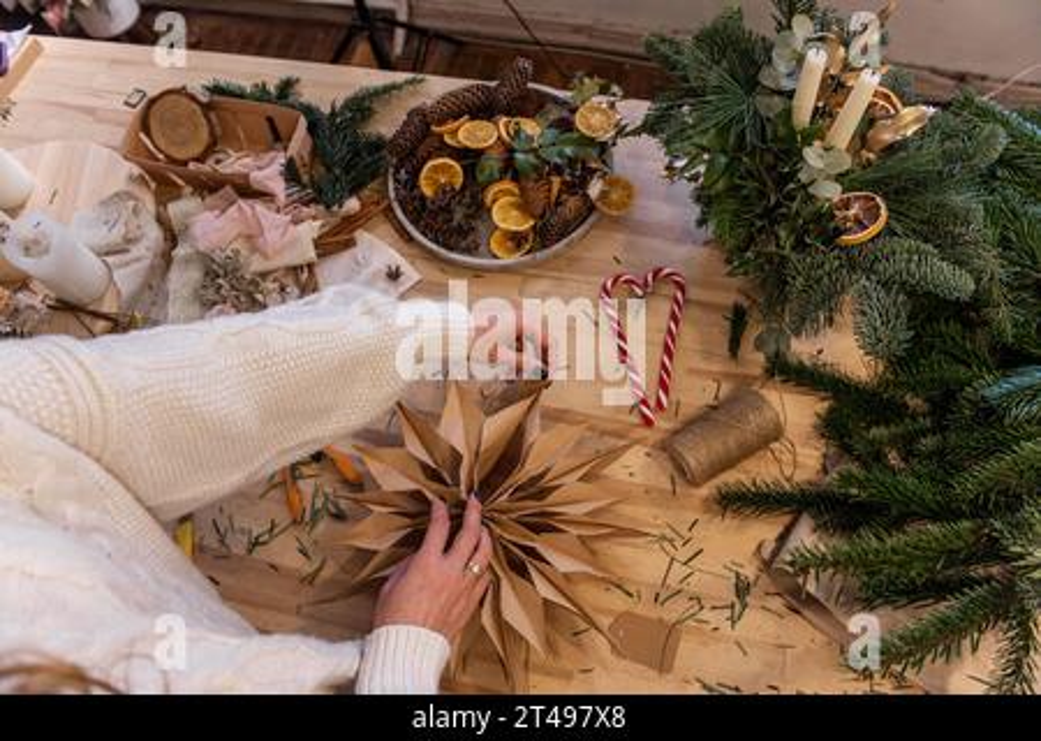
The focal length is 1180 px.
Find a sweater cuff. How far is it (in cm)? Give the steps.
Position in the image: (403, 661)
Edge pixels: (359, 672), (449, 649)
Size in pixels = √((449 - 359)² + (672 - 649)²) = 93 px
Actual size ≈ 8.5 cm
Depth = focal length × actual size / size in pixels = 1180 × 8.5 / 93 = 107.8 cm
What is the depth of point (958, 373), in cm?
121.0
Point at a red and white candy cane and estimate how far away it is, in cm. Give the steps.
Position in the image: (669, 336)
Edge pixels: (644, 276), (653, 424)
Size in pixels = √((653 - 644)² + (424 - 276)²) = 148 px
Actual size ≈ 17.6 cm
Depth = focal length × actual size / size in pixels = 1180 × 17.6 / 148 = 140.3 cm
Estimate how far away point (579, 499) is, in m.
1.215
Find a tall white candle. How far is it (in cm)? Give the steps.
Position in the image: (808, 89)
Edge pixels: (796, 130), (817, 49)
Size in pixels = √((817 - 796)² + (130 - 49)²) = 84 px
Actual size ≈ 8.6 cm
Depth = focal length × actual size / size in pixels = 1180 × 8.6 / 84 = 120.8 cm
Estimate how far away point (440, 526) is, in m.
1.174
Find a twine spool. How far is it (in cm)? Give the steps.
Position in the image: (725, 436)
Edge pixels: (676, 464), (773, 408)
Size in pixels = √((773 - 676)² + (464 - 408)²) = 112 px
Actual size ≈ 12.1 cm
Depth = focal length × actual size / size in pixels = 1180 × 12.1 / 112 = 127.5 cm
